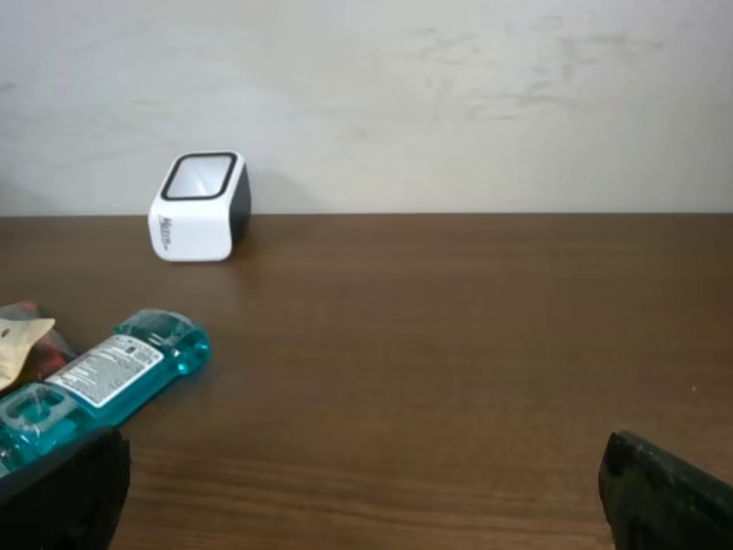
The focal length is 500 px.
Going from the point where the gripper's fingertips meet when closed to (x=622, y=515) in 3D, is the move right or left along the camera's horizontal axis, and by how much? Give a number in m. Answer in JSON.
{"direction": "right", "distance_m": 0.046}

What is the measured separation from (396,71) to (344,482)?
0.437m

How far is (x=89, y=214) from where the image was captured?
694 millimetres

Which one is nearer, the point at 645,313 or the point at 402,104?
the point at 645,313

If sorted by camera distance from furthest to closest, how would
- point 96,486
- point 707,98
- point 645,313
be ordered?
point 707,98 > point 645,313 > point 96,486

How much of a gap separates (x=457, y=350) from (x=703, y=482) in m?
0.320

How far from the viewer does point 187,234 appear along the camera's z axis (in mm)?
526

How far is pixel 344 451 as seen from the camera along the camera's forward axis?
309 mm

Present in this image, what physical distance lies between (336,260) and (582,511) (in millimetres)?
337

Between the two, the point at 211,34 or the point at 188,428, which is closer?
the point at 188,428

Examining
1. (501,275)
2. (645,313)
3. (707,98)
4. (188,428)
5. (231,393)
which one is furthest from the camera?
(707,98)

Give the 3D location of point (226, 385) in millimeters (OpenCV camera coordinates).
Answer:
(-104, 82, 368)

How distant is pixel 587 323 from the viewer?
0.409 m

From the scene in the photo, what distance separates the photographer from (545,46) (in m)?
0.519

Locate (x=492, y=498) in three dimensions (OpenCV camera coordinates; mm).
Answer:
(70, 124, 275)

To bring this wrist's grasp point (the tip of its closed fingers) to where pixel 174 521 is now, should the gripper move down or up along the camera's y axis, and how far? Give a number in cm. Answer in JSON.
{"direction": "down", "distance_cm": 10.2}

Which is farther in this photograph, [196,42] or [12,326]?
[196,42]

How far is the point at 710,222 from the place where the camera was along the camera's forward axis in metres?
0.557

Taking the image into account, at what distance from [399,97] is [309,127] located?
0.113 m

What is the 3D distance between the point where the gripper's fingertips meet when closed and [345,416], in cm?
24.8

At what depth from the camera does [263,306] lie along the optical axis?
18.15 inches

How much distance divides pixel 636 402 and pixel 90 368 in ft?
1.203

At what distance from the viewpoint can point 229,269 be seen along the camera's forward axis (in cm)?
52.6

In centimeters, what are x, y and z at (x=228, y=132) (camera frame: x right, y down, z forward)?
(-17.1, -17.7, 60.9)

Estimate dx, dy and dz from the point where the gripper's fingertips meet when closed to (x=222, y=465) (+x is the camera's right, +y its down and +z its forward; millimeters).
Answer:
(-88, 83, 210)

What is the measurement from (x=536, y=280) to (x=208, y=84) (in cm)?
43.3

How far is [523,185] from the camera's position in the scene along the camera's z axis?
597 mm
